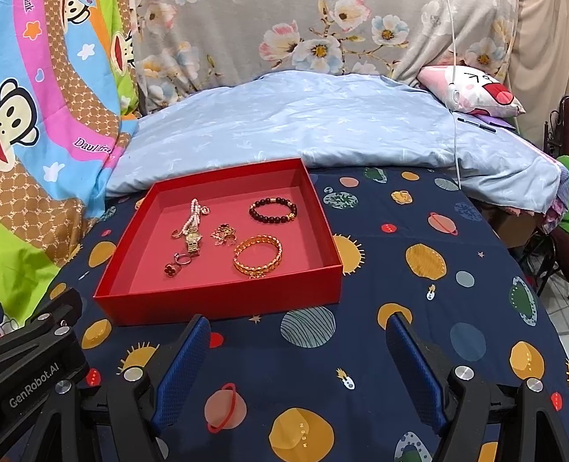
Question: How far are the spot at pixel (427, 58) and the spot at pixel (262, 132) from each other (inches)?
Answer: 36.2 in

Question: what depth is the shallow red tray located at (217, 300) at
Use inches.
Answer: 8.9 in

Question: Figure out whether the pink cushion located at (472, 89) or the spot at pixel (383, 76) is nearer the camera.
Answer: The pink cushion located at (472, 89)

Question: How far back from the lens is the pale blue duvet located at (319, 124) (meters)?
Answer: 0.604 m

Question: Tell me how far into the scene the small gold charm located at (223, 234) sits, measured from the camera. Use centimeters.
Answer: 35.1 cm

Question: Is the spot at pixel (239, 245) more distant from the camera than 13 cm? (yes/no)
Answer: Yes

